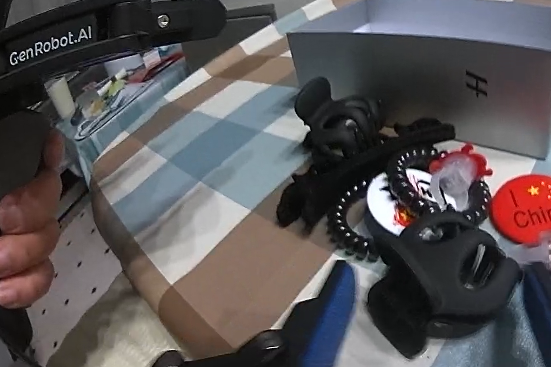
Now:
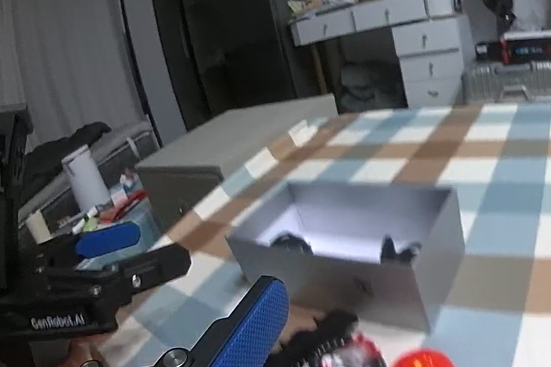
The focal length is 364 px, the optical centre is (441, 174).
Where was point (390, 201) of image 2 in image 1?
[495, 21]
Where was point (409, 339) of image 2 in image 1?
[517, 163]
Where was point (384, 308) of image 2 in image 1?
[493, 120]
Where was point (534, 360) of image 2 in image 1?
out of view
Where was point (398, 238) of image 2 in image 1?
hidden
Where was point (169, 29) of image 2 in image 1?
out of view
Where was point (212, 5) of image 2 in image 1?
out of view
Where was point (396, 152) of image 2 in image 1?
hidden
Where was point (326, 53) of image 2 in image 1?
out of view
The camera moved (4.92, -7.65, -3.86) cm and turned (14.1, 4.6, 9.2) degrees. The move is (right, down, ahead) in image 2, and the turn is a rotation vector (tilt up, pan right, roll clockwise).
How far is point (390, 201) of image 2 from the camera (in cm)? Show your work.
In image 1: (495, 21)
Lens distortion: too large to triangulate
Depth ≈ 31.2 cm
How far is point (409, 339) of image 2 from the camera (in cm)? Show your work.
In image 1: (517, 163)
Lens distortion: too large to triangulate
Depth ≈ 23.3 cm
